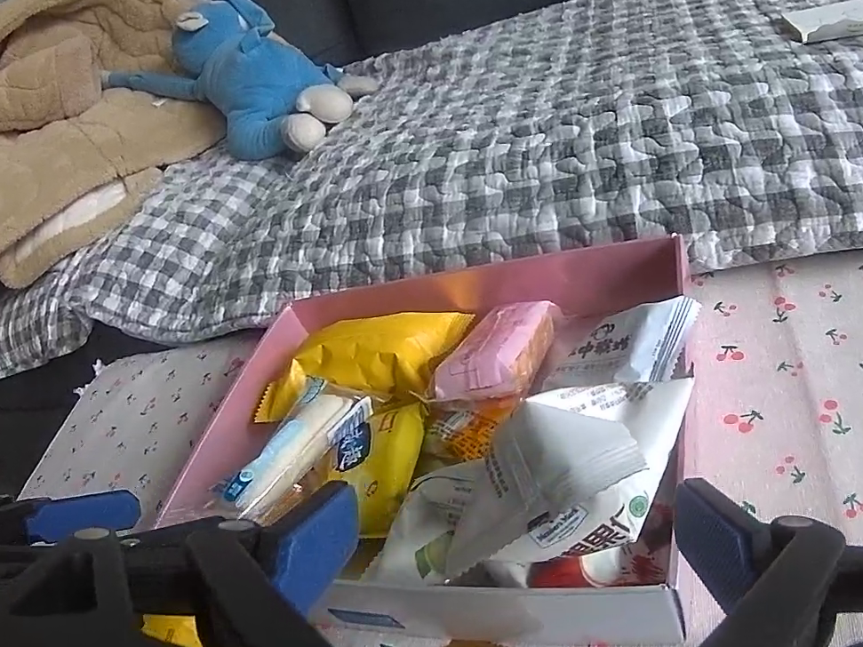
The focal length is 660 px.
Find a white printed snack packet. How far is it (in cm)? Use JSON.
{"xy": [572, 473], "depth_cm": 18.4}
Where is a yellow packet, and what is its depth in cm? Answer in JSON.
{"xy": [385, 356], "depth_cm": 34.1}
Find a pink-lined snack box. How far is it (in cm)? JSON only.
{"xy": [587, 281], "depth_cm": 35.8}
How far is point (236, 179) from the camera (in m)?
0.669
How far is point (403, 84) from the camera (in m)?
0.704
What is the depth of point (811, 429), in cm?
26.9
